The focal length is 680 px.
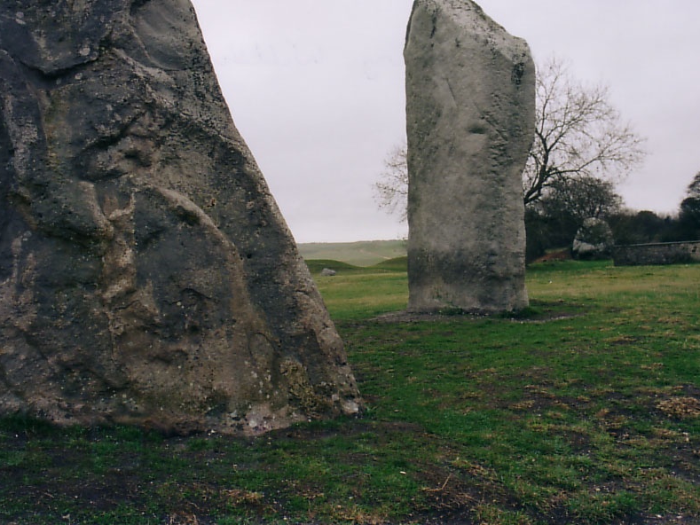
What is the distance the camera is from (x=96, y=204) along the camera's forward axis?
5454 millimetres

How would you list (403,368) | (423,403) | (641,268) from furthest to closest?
(641,268) → (403,368) → (423,403)

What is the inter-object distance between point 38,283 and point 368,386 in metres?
3.44

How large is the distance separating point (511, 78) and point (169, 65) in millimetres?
7929

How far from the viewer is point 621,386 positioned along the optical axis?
689 centimetres

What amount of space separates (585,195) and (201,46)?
88.8 feet

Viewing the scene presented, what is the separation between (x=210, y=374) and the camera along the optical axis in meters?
5.52

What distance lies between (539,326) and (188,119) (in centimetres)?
700

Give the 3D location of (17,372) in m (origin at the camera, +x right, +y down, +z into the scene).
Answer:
(-2.57, 0.85, 5.30)

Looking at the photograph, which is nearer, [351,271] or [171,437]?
[171,437]

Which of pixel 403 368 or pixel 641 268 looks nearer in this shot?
pixel 403 368

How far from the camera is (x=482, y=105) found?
12.1 m

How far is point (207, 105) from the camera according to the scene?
593cm

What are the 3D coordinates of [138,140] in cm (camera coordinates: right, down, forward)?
(-174, -100, 562)

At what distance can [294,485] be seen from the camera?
14.3 ft

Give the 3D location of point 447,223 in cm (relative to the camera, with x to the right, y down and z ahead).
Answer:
(182, -72, 1270)

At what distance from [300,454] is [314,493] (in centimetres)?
70

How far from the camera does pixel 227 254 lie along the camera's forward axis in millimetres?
5733

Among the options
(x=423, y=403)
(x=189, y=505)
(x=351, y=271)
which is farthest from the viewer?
(x=351, y=271)

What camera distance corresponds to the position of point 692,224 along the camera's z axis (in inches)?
1387

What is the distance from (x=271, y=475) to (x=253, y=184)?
2526 millimetres

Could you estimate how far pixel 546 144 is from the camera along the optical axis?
30322 millimetres

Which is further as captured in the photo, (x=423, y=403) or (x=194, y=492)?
(x=423, y=403)
